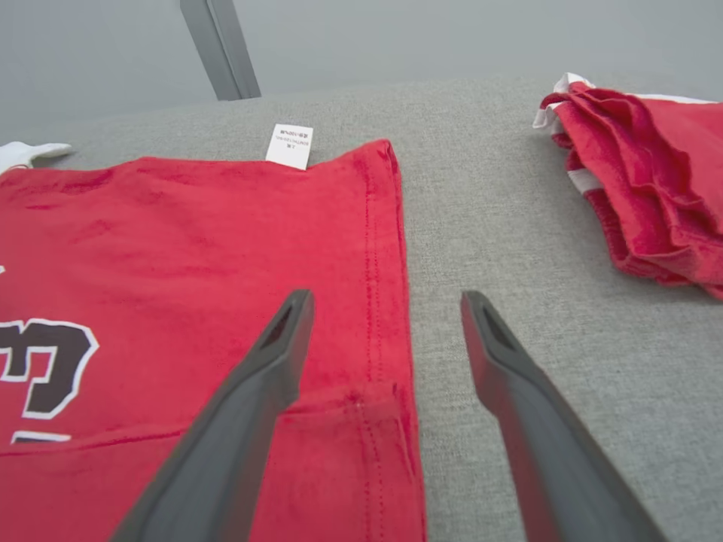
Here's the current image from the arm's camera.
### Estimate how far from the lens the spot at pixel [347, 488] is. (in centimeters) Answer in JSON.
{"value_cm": 13.0}

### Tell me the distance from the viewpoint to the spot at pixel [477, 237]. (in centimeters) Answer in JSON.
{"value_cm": 20.0}

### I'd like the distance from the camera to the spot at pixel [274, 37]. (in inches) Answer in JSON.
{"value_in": 22.4}

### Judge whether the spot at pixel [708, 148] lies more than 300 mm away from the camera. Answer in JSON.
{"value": false}

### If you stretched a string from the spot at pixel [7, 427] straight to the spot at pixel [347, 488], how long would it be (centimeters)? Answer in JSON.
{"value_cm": 15.0}

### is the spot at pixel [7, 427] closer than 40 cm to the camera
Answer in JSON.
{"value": true}

